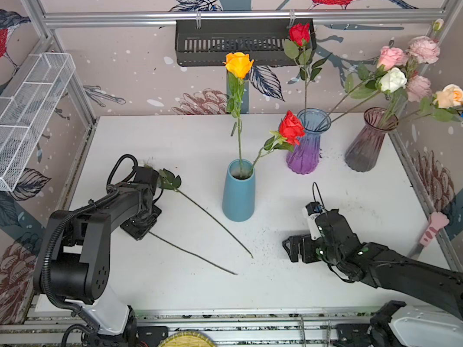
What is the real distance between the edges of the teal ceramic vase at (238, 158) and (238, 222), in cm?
22.5
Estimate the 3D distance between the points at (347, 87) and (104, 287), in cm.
75.3
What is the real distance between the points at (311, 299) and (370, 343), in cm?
15.7
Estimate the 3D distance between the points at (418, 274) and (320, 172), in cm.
55.8
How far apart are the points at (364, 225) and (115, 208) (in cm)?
73.6
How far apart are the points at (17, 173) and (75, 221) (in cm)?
29.1
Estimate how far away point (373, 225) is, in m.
0.953
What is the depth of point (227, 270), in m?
0.855
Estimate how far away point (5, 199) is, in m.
0.823
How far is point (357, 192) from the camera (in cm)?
103.5
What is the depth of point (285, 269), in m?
0.866
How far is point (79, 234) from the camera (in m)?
0.520
